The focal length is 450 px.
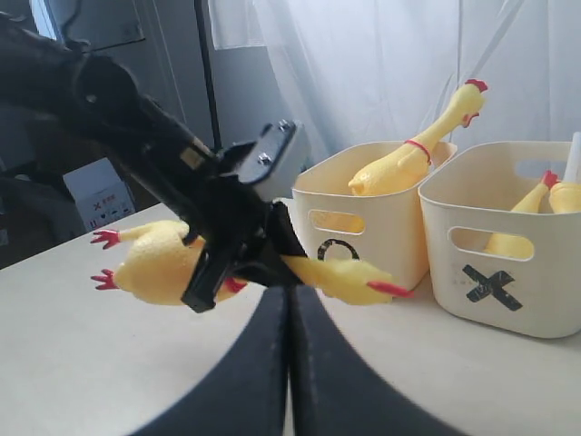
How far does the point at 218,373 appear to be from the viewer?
0.077 m

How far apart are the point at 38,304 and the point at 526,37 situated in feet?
2.811

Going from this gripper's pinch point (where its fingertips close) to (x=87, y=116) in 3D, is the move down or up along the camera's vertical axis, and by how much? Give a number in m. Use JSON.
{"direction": "up", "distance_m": 0.083}

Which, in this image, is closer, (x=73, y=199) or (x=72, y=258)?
(x=72, y=258)

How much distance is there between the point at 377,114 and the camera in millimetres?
961

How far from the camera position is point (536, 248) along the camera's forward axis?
0.413m

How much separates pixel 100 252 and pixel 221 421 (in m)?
0.870

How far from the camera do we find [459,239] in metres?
0.478

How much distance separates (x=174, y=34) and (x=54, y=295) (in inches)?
52.04

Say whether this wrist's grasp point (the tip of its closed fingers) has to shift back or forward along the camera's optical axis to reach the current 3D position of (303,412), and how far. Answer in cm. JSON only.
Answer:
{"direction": "back", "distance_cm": 5.5}

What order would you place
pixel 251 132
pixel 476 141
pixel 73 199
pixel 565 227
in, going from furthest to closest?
pixel 73 199 > pixel 251 132 > pixel 476 141 > pixel 565 227

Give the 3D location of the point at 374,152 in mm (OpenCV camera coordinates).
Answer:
(141, -77, 737)

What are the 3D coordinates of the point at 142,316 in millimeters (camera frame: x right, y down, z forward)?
(-202, 162, 619)

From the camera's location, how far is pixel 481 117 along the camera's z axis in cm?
78.7

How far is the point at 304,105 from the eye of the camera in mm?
1182

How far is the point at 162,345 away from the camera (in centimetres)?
54.9

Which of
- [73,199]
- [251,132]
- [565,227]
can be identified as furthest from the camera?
[73,199]

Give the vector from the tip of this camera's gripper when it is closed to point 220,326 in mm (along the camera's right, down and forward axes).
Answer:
(-86, 129, 446)

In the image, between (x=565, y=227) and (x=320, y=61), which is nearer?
(x=565, y=227)

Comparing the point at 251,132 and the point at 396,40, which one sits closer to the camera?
the point at 396,40

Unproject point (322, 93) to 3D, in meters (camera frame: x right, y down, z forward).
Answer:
(0.082, -0.257, 1.089)

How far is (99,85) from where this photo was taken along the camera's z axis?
0.285 metres

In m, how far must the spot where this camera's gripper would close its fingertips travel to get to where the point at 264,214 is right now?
0.204

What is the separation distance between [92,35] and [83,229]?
1.006 metres

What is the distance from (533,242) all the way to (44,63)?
413 mm

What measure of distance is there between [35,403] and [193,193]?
35.4cm

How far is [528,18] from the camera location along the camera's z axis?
676 mm
